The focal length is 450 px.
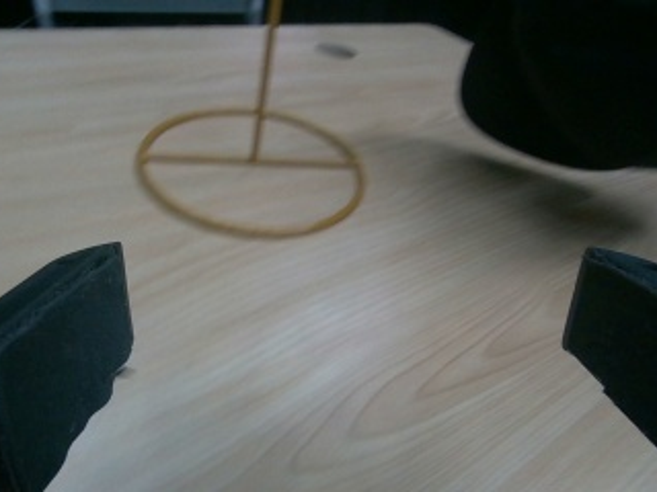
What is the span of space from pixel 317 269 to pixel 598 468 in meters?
0.16

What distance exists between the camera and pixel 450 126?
437 millimetres

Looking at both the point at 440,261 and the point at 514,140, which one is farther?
the point at 514,140

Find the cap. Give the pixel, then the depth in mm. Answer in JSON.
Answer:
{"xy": [590, 83], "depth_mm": 259}

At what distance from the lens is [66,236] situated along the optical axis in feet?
0.76

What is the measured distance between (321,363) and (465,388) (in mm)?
69

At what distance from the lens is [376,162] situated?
14.02 inches

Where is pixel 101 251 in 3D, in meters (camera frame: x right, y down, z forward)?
(-0.043, 0.001, 0.082)

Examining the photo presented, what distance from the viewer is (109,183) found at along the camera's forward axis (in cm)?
27.2

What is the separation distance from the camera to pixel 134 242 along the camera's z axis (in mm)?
239

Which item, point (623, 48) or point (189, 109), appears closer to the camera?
point (623, 48)

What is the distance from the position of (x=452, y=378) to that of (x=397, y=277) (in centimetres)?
6.7

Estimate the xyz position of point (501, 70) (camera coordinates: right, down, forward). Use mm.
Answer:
(120, -122, 315)

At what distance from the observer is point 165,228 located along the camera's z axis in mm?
253

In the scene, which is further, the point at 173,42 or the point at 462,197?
the point at 173,42

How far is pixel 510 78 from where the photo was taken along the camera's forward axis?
1.027ft

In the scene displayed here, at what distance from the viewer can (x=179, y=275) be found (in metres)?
0.23

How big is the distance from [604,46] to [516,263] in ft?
0.43
